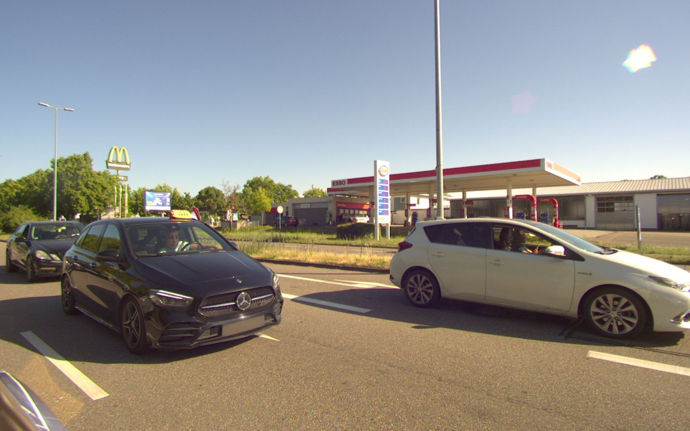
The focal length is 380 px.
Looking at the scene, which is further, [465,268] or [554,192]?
[554,192]

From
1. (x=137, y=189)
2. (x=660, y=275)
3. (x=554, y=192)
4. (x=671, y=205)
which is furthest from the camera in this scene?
(x=137, y=189)

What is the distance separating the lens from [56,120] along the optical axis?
96.7 feet

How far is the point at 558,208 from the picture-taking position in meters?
41.6

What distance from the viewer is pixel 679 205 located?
4399 cm

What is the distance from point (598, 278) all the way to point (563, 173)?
35.8 m

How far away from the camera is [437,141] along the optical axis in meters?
9.85

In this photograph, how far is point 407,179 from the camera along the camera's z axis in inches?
1543

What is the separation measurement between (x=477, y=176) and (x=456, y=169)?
2.11 m

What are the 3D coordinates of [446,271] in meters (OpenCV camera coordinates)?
(1.56, 0.84, 5.96)

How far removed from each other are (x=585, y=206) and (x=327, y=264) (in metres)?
49.1

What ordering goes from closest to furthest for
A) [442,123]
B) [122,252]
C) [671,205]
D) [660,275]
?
[660,275] → [122,252] → [442,123] → [671,205]

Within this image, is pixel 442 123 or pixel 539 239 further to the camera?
pixel 442 123

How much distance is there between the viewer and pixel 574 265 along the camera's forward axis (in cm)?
497

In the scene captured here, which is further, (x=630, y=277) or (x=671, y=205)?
(x=671, y=205)

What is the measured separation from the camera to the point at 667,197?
4477 centimetres

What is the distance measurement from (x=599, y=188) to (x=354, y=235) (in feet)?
126

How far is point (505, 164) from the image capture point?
3306cm

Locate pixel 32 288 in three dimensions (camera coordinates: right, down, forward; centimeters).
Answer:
(-690, 157, 832)

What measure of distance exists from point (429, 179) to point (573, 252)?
3321cm

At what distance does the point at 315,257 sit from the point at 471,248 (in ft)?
23.5

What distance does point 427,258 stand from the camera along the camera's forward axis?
244 inches

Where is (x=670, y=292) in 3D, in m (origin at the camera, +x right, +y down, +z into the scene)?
(3.87, 0.89, 4.67)
